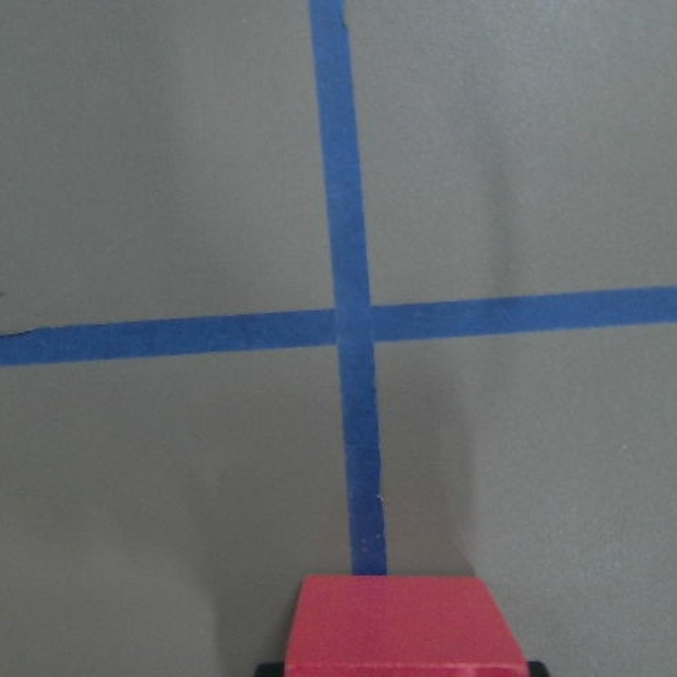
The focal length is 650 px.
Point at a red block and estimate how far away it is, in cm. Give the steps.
Location: (406, 624)
Edges: (292, 626), (508, 626)
Span in the image = 508 - 292 = 216 px
Real span ~ 5.1 cm
Depth = focal length * real span / span in the image = 650 * 5.1 / 216 = 15.3 cm
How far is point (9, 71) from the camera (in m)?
0.180
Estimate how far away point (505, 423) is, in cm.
18.5
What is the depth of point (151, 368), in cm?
18.4
